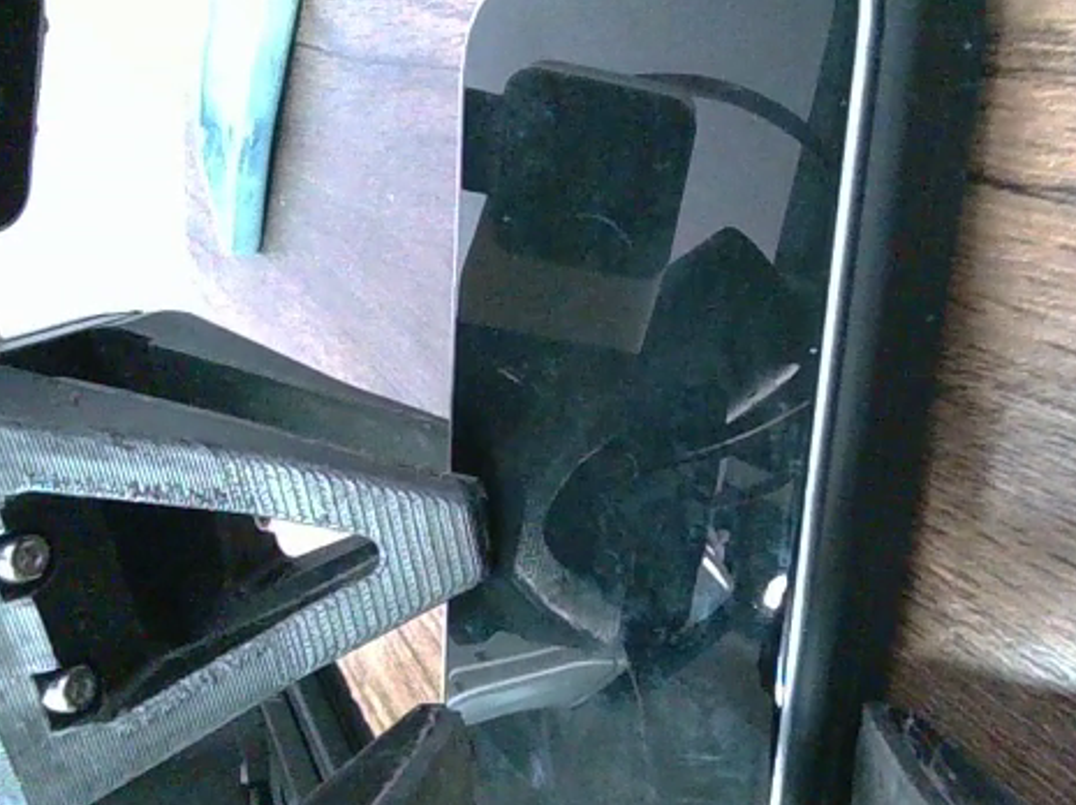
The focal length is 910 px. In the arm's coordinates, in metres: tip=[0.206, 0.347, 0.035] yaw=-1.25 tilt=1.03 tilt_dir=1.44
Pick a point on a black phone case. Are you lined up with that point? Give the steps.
Black phone case: at (933, 35)
Going straight down, the gripper lands at: (711, 747)
Error right in the image ≈ 0.025 m
Error up in the image ≈ 0.070 m
Image right, in the arm's axes = (cos(yaw), sin(yaw)) = (cos(-1.25), sin(-1.25)) = (0.315, -0.949)
Image up, in the arm's axes = (-sin(yaw), cos(yaw)) = (0.949, 0.315)
Move = error right · image right + error up · image up = 0.025 · (0.315, -0.949) + 0.070 · (0.949, 0.315) = (0.074, -0.002) m
New position = tip + move = (0.206, 0.347) + (0.074, -0.002) = (0.280, 0.345) m
Length of the move = √(0.074² + (-0.002)²) = 0.074 m
Lined up (within 0.02 m)? 0.074 ≥ 0.02, so no
